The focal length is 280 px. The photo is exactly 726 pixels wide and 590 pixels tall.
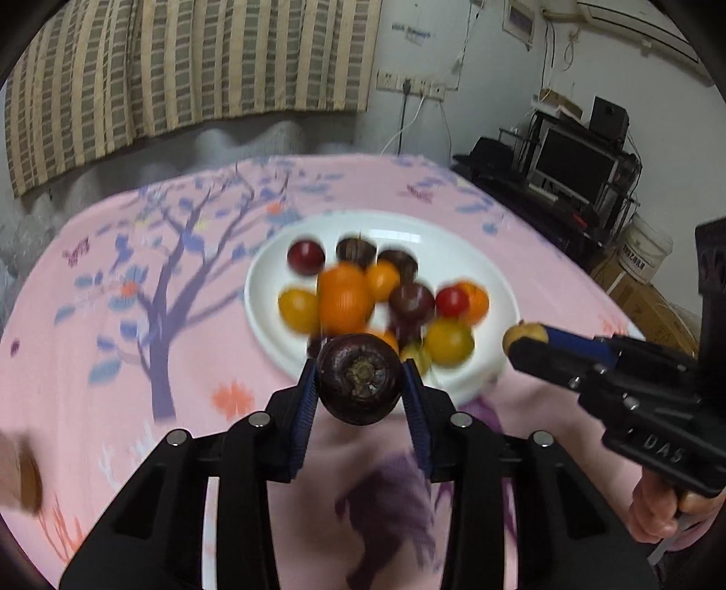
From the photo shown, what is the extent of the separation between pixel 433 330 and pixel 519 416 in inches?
4.27

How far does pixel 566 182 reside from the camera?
3.355ft

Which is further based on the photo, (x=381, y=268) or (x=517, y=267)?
(x=517, y=267)

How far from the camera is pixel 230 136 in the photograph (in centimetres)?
78.1

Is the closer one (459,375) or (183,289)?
(459,375)

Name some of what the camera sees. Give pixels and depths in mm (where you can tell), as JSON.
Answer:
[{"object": "dark purple round fruit", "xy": [360, 377], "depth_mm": 107}, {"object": "white plate", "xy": [453, 257], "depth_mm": 320}, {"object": "cardboard box", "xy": [645, 304]}]

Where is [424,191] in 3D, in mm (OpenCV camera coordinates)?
(125, -207, 501)

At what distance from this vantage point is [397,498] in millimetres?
144

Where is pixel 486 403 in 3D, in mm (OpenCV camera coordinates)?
(103, 85, 198)

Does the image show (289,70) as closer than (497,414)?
No

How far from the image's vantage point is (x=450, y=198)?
0.480m

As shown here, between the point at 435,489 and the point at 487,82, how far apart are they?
5.083 feet

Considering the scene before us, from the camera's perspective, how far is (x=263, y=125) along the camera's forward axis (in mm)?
810

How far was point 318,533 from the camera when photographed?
12.3 cm

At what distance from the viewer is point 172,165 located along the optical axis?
738 mm

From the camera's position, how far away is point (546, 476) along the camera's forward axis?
0.154ft

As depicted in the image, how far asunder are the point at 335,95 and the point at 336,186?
554 mm

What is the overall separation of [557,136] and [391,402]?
5.213ft
